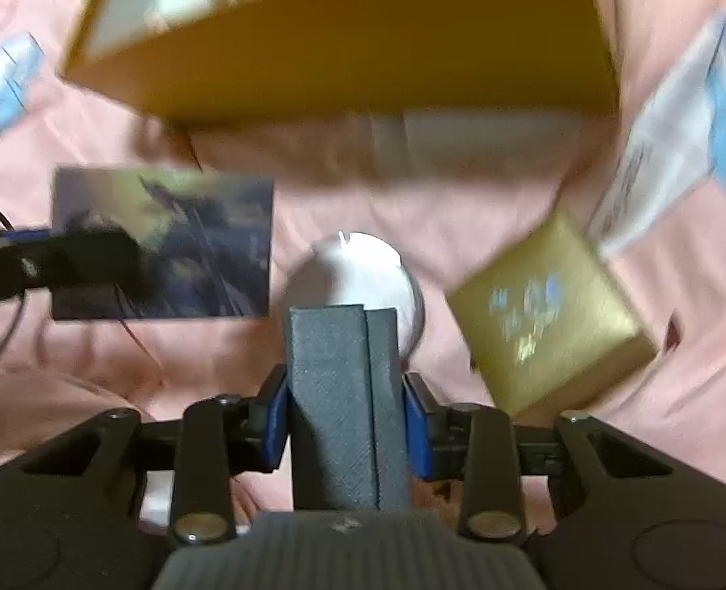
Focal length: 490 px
The 3D distance between the spot at pixel [372, 173] and the spot at pixel [493, 100] comes to 6.8 centimetres.
Relative to the camera, the spot at pixel [114, 206] sits at a depth of 18.4 centimetres.
In this image, the depth of the dark grey textured box at [337, 401] is roughly 11.7 centimetres.
